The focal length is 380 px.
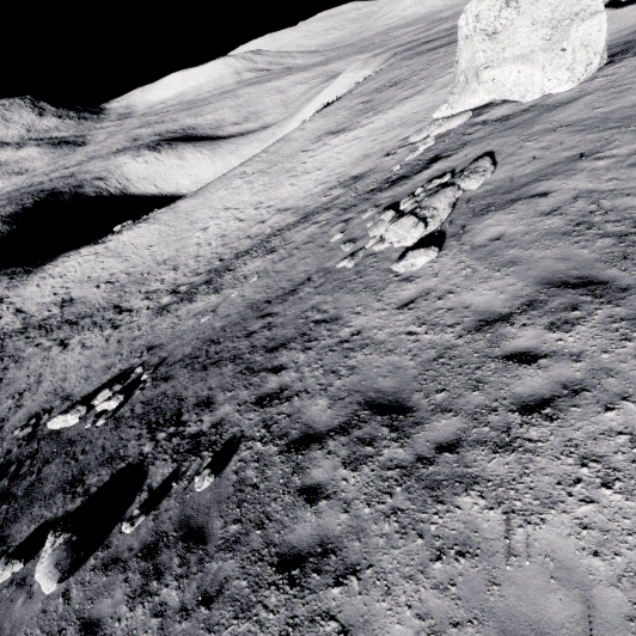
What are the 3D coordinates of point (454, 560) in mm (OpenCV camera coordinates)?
(1616, 2824, 4677)

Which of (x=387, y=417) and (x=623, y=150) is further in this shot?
(x=623, y=150)

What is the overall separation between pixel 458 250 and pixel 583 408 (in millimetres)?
5417

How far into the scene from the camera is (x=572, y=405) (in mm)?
5321

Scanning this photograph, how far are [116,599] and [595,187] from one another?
1306cm

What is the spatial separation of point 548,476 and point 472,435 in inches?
43.8

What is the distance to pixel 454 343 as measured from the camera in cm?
747

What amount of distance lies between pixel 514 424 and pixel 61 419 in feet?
54.2

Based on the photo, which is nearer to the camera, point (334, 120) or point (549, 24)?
point (549, 24)

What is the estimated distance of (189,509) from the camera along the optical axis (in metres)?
7.75

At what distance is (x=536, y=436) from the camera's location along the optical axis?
5254 millimetres

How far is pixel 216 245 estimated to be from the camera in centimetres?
3056

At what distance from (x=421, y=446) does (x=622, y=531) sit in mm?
2538

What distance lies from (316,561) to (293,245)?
16.2 meters

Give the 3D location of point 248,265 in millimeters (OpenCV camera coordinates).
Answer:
(-3999, -3071, 21891)

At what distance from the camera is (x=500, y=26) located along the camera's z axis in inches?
669

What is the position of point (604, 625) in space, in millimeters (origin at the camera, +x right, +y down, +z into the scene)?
(2649, 2824, 3687)

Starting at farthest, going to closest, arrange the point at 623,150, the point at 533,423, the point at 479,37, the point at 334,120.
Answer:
1. the point at 334,120
2. the point at 479,37
3. the point at 623,150
4. the point at 533,423

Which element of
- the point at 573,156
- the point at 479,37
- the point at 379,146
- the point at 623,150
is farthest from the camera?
the point at 379,146

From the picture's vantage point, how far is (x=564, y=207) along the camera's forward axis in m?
8.99

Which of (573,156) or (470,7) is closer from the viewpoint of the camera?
(573,156)

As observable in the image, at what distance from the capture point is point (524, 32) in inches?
637

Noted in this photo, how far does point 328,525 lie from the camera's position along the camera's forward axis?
19.3 ft
